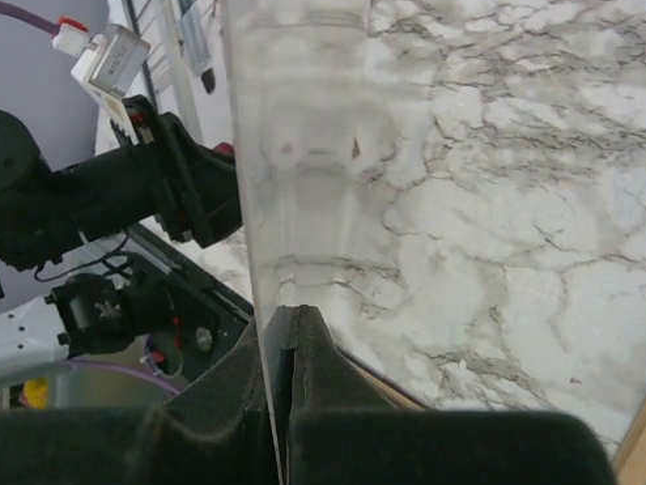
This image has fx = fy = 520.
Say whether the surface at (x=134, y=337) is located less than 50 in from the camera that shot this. Yes
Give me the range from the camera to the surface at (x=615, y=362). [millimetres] Approximately 340 mm
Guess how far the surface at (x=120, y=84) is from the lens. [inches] Approximately 13.0 in
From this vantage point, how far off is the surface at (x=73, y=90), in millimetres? Approximately 743 mm
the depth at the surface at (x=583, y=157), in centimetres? Approximately 33.8 cm
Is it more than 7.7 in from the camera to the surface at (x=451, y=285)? Yes
